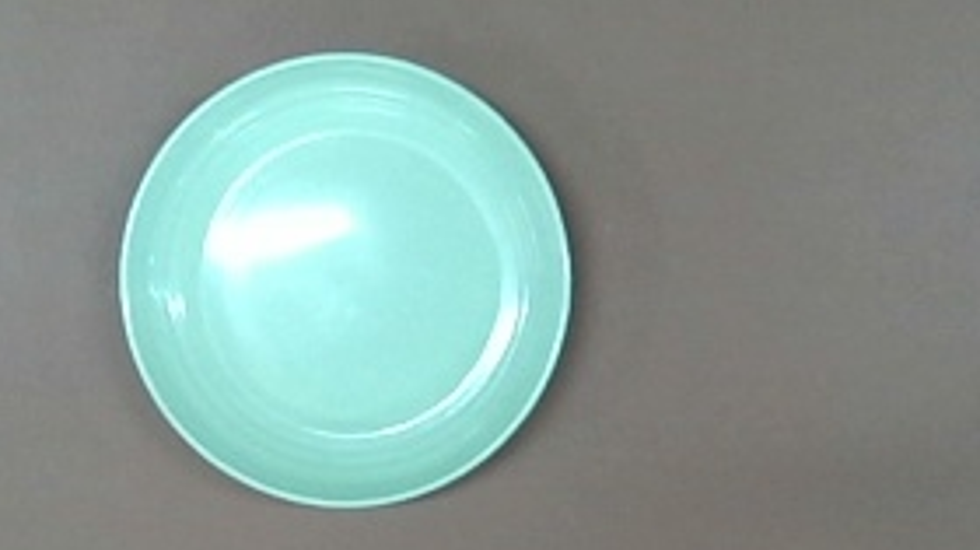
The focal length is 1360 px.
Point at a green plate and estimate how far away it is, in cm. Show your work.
Location: (344, 236)
Opposite edges: (186, 121), (505, 441)
Span in the image = √((505 - 186)² + (441 - 121)²) = 452 px
Real span ≈ 20.0 cm
Depth = focal length · real span / span in the image = 1360 · 20.0 / 452 = 60.2 cm
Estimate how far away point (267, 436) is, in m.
0.62
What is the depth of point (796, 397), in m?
0.62
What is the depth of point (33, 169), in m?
0.62
